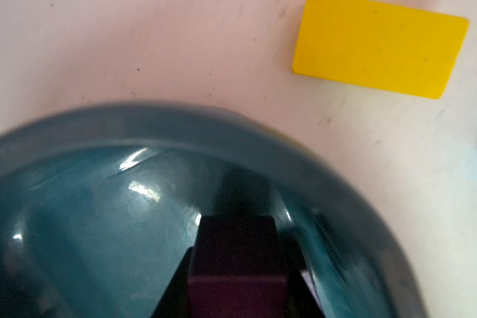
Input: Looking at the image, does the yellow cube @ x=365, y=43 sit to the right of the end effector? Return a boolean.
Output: True
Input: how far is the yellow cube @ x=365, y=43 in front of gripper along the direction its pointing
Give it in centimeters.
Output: 1.7
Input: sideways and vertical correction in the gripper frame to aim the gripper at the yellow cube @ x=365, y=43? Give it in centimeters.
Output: 4.3 right, then 7.7 up
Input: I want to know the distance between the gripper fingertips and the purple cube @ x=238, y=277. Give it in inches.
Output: 1.1
